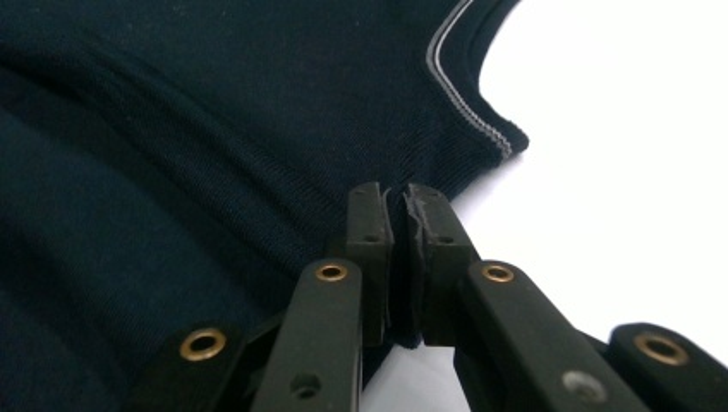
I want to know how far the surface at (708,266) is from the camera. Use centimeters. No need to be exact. 14 centimeters
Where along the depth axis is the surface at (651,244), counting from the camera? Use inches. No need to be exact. 6 inches
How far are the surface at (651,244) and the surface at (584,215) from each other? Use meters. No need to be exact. 0.03 meters
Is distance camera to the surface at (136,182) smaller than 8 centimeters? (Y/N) N
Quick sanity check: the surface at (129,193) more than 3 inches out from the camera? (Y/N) Y
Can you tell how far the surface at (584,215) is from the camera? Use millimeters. 158 millimeters
